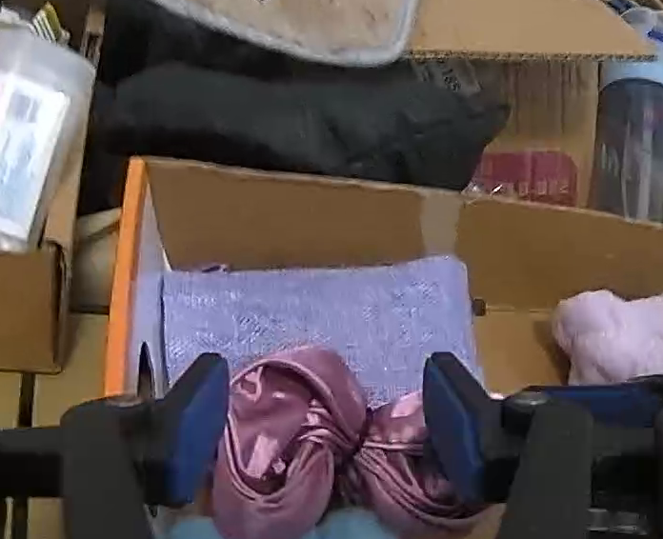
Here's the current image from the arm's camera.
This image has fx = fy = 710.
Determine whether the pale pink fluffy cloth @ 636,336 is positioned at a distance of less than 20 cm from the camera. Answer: nope
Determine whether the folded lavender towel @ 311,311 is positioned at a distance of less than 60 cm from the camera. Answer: yep
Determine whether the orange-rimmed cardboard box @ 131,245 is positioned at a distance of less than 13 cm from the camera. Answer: nope
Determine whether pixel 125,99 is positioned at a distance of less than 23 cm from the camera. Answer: nope
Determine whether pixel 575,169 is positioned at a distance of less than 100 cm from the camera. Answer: yep
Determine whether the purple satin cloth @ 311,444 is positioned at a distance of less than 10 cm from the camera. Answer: nope
